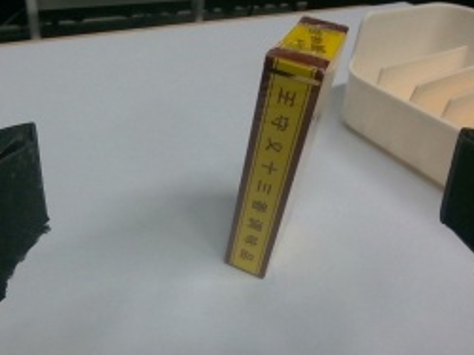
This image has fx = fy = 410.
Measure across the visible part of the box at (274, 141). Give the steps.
Physical size ≈ 13.1 cm
Endpoints: (233, 265), (315, 20)
Apparent size = √((315 - 233)² + (265 - 20)²) = 258 px
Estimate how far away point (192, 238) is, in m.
0.237
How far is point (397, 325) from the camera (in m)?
0.200
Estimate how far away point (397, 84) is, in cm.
32.9
